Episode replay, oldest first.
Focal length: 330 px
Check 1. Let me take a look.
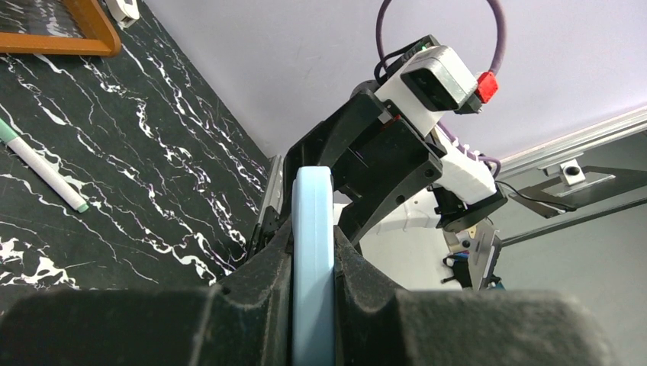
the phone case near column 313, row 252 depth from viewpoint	10 centimeters
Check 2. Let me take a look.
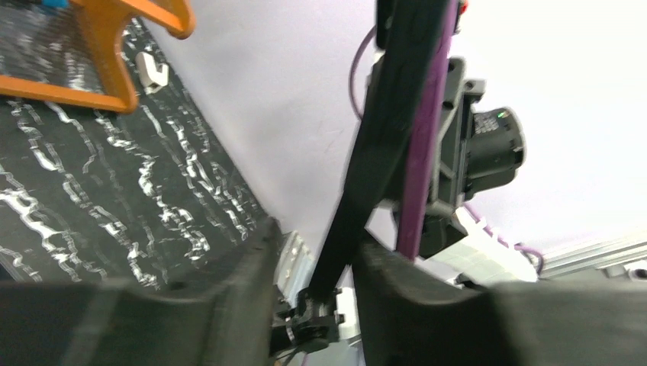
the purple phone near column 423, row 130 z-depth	9 centimeters
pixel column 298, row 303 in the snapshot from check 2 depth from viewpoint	51 centimeters
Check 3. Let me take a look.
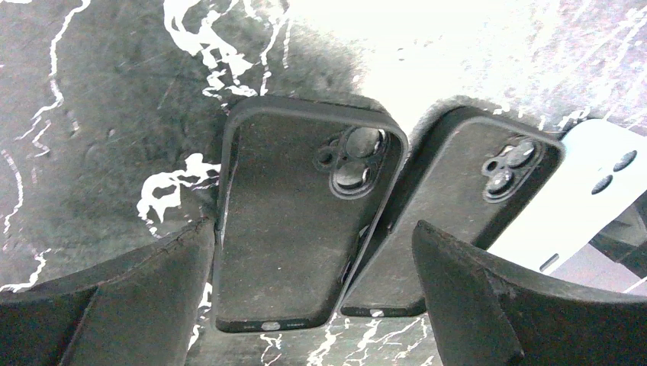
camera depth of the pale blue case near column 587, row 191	20 centimeters
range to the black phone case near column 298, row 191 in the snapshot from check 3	16 centimeters
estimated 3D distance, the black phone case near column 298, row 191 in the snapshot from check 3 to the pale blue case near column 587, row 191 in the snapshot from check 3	18 centimeters
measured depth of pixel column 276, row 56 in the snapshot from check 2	65 centimeters
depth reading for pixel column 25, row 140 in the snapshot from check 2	35 centimeters
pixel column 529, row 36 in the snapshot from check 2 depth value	55 centimeters
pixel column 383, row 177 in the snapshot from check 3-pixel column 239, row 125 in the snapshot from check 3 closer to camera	Pixel column 239, row 125 in the snapshot from check 3
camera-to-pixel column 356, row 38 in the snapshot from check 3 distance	12 centimeters
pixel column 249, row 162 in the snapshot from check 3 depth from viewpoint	14 centimeters
